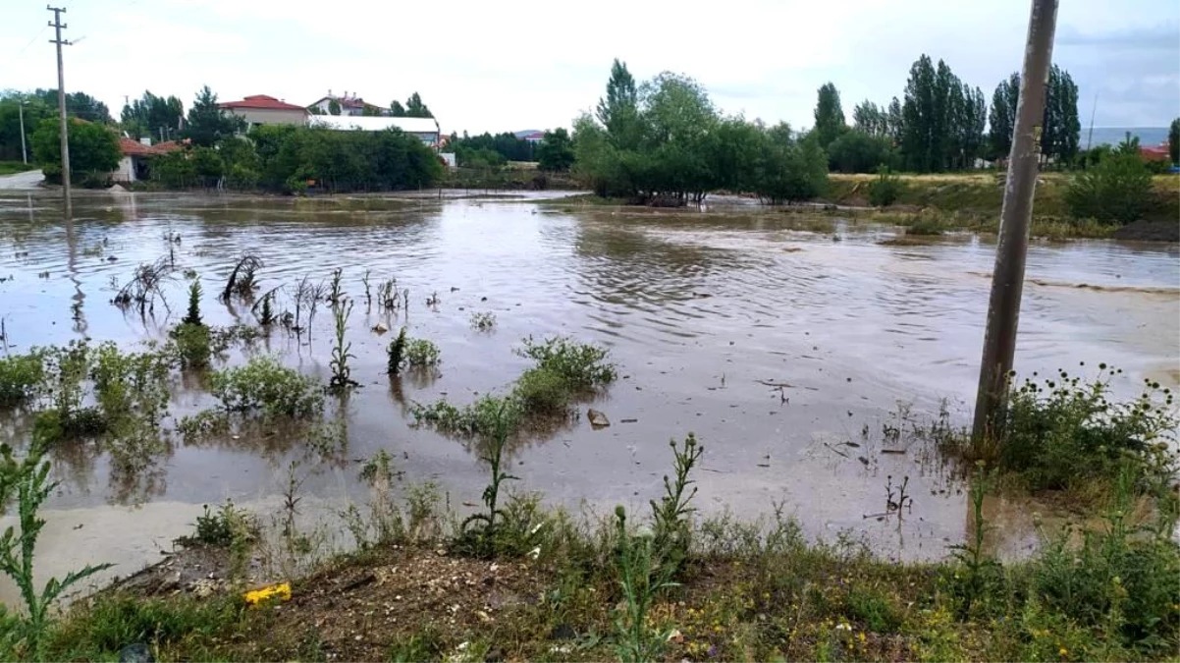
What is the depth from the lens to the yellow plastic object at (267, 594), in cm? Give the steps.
Edge pixels: (242, 596), (292, 590)
Real span across the line of sight ≈ 26.1 cm
Apparent span = sqrt((292 - 242)^2 + (596 - 590)^2) = 50 px
Focal length ≈ 820 px
Depth = focal length * real span / apparent span = 820 * 26.1 / 50 = 428.0 cm
